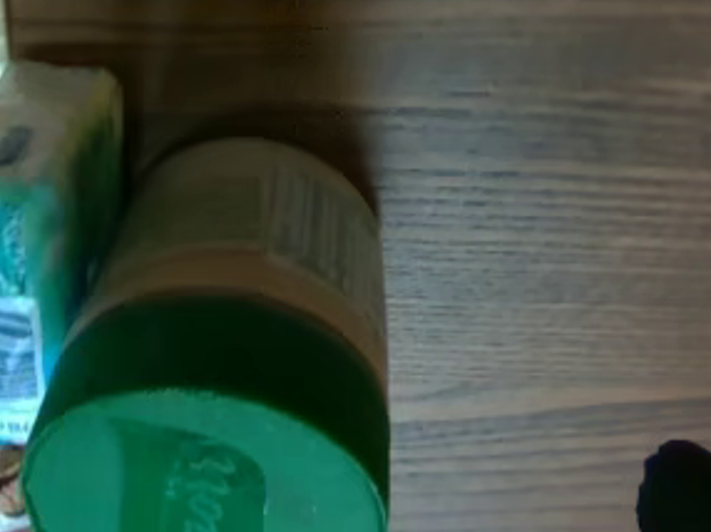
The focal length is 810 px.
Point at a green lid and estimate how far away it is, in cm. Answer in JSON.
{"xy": [205, 483], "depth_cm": 13.7}
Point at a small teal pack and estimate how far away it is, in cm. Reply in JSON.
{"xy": [28, 165], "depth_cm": 15.1}
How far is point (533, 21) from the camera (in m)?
0.173
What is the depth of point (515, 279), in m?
0.210
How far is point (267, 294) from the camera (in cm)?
14.4
